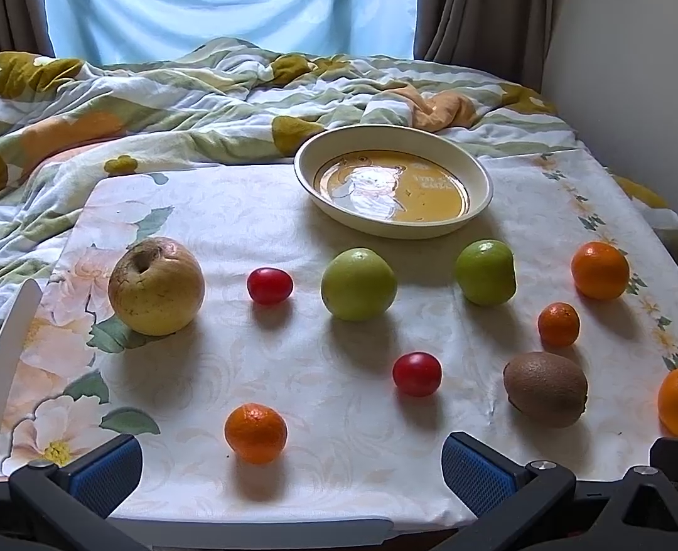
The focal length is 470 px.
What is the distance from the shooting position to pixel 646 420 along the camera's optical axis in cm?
29.7

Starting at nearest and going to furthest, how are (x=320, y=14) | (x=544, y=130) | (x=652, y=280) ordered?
(x=652, y=280)
(x=544, y=130)
(x=320, y=14)

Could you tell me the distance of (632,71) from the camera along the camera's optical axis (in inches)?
37.74

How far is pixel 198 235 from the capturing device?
1.366ft

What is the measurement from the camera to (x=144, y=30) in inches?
54.71

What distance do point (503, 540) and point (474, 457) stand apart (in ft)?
0.17

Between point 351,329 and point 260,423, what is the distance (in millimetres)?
117

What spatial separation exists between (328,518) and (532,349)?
206 mm

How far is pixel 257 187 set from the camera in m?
0.48

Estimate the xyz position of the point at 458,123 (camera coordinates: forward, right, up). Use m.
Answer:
(1.046, 0.285, 0.361)

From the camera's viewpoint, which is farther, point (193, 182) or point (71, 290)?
point (193, 182)

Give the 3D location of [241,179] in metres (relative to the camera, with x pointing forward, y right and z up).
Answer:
(0.489, -0.103, 0.104)

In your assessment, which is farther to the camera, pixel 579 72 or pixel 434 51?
pixel 434 51

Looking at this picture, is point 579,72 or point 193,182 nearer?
point 193,182

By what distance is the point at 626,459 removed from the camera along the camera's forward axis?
27.2 cm

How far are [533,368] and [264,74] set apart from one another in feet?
3.63

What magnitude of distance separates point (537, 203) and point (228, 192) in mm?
337

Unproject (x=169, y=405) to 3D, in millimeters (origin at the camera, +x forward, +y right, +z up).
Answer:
(289, -112, -85)

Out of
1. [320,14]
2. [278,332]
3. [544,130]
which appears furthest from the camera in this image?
[320,14]

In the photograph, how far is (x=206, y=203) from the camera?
1.490 ft

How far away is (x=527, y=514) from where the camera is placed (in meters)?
0.07

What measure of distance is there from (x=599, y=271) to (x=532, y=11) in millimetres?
1335

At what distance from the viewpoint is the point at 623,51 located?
3.178 feet
